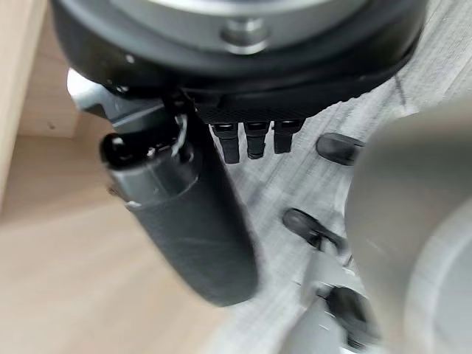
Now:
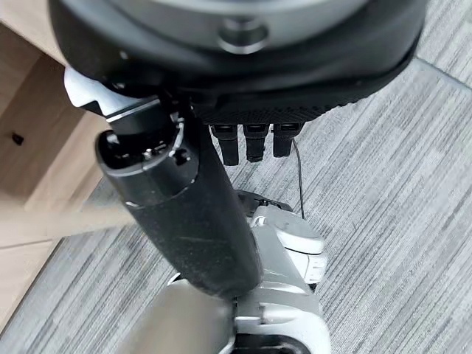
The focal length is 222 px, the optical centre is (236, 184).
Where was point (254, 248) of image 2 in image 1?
on the gripper
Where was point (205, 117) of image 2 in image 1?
on the gripper
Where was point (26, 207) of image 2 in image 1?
hidden
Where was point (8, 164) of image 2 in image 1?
hidden
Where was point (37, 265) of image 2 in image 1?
hidden
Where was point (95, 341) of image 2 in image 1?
hidden
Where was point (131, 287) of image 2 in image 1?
hidden
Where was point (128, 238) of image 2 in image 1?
hidden
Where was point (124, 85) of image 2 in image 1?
on the gripper
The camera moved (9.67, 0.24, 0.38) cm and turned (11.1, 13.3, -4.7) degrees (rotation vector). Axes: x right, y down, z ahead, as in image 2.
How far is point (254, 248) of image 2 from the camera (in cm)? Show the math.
In image 1: it moves with the camera, so can't triangulate
Depth ≈ 9.4 cm
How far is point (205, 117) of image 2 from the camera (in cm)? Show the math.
In image 1: it moves with the camera, so can't triangulate
Depth ≈ 6.7 cm
